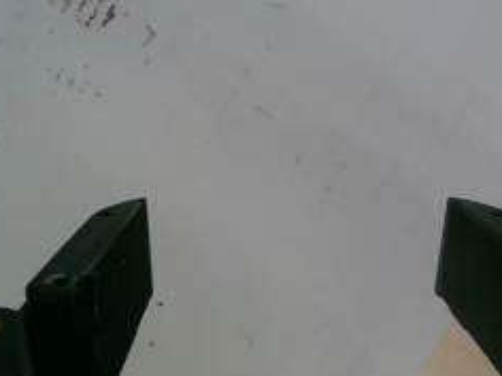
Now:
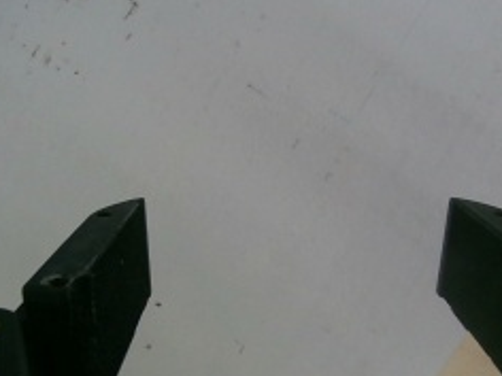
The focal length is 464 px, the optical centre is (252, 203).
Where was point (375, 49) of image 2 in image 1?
[368, 77]
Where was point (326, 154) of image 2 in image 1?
[325, 169]
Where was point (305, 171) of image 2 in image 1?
[307, 184]
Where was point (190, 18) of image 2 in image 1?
[203, 46]
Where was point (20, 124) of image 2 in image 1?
[44, 140]
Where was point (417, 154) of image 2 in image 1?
[405, 169]
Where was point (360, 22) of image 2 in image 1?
[355, 53]
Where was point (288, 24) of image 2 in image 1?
[291, 53]
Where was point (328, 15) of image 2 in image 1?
[327, 47]
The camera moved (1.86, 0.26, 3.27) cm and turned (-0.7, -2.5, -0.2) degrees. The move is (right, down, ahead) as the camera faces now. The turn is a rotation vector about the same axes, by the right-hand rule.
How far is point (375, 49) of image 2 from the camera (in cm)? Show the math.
Same point in image 1: (368, 77)
Lens distortion: small
With the camera's turn undone = (368, 77) rotated by (0.7, 2.5, 0.2) degrees = (391, 70)
Disparity in y = 70 - 49 = 21 px
Pixels from centre = 70 - 203 = -133 px
Depth = (focal length × move down - pixels from centre × move ahead) / disparity = (464 × 0.26 - (-133) × 3.27) / 21 = (120.64 - (-434.91)) / 21 = 555.55 / 21 = 26.5 cm
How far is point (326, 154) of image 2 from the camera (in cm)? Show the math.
Same point in image 1: (325, 169)
Lens distortion: small
With the camera's turn undone = (325, 169) rotated by (0.7, 2.5, 0.2) degrees = (346, 163)
Disparity in x = 346 - 326 = 20 px
Pixels from centre = 346 - 252 = 94 px
Depth = (focal length × move right - pixels from centre × move ahead) / disparity = (464 × 1.86 - 94 × 3.27) / 20 = (863.04 - 307.38) / 20 = 555.66 / 20 = 27.8 cm
